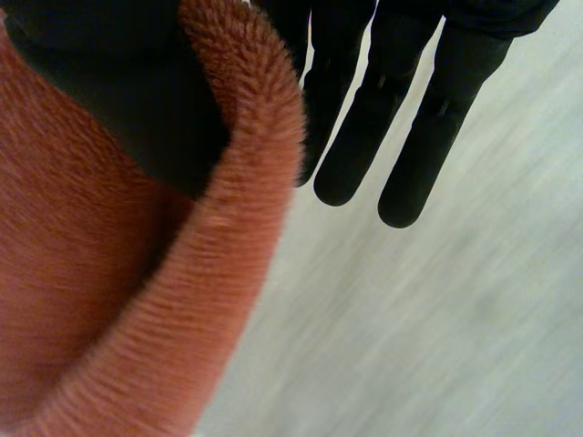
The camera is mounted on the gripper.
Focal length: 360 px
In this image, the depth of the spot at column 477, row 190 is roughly 50.0 cm.
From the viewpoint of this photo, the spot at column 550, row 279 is 43.8 cm away.
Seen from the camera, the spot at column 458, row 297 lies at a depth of 47.2 cm.
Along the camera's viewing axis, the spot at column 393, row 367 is 48.1 cm out.
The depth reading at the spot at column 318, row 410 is 49.9 cm.
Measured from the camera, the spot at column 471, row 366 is 44.7 cm away.
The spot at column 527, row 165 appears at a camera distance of 48.5 cm.
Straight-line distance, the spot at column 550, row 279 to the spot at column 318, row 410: 34.7 cm.
